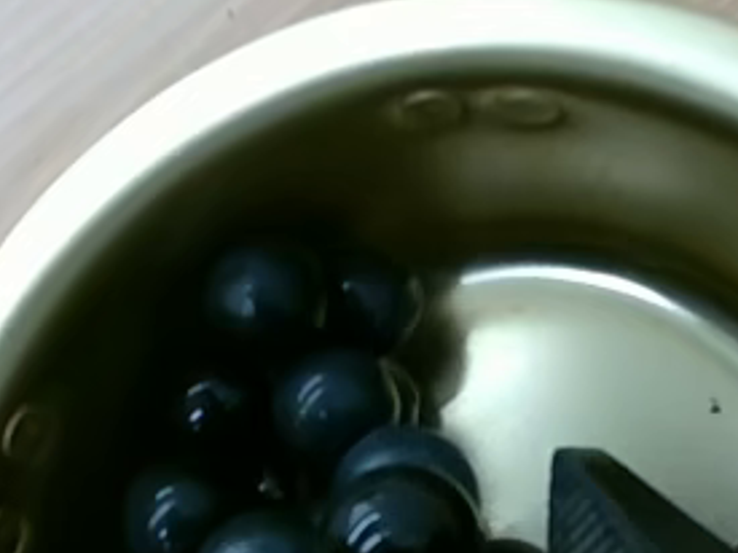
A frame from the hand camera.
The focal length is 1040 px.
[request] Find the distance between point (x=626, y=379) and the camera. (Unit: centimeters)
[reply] Close to 18.9 cm.
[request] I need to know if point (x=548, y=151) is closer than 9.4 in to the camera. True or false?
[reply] true
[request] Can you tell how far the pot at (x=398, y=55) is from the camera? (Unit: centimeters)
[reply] The pot at (x=398, y=55) sits about 14.6 cm away.
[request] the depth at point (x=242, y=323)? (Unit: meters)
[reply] Somewhere near 0.164 m.
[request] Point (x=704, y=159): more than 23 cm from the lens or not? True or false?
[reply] false
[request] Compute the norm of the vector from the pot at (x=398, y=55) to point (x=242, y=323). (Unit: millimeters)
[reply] ~49 mm
